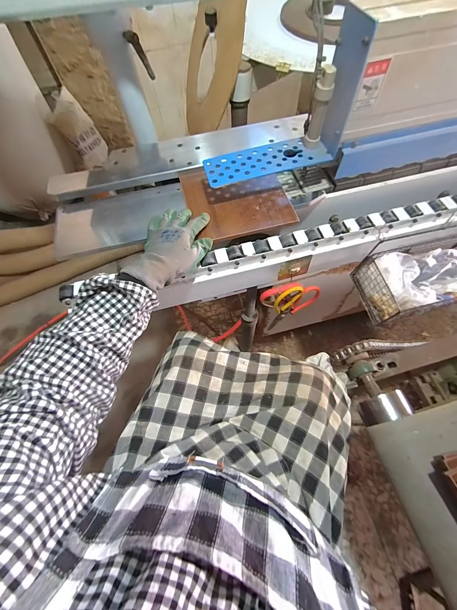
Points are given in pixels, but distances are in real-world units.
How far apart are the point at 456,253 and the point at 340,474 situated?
544 millimetres

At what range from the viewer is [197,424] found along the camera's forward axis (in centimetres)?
49.8

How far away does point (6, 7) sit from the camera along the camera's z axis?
0.382 meters

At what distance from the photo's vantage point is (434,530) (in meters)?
0.488

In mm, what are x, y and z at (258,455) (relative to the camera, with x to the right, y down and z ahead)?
(56, 275, 489)

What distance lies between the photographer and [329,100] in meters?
0.434

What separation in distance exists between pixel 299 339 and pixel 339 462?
0.934m

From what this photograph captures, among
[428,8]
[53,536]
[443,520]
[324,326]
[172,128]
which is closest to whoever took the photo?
[53,536]

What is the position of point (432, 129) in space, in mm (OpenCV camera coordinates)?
(374, -321, 489)

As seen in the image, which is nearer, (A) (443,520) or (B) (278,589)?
(B) (278,589)

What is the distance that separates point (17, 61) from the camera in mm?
1153

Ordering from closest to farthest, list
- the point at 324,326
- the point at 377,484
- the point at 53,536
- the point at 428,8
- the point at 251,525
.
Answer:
the point at 53,536 → the point at 251,525 → the point at 428,8 → the point at 377,484 → the point at 324,326

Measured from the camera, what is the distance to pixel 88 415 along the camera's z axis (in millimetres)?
324

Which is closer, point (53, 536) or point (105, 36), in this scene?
point (53, 536)

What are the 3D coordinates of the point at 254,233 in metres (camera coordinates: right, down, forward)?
(0.047, -0.130, 0.486)

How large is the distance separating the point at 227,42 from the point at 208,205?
0.699 m

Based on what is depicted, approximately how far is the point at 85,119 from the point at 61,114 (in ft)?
0.362

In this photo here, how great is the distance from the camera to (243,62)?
84.2 cm

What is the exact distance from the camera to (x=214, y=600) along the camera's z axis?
182mm

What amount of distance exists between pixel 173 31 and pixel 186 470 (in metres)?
2.211

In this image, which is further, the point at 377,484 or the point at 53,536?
the point at 377,484

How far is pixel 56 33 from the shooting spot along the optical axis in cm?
125.7

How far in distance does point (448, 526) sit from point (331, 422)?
26.1cm
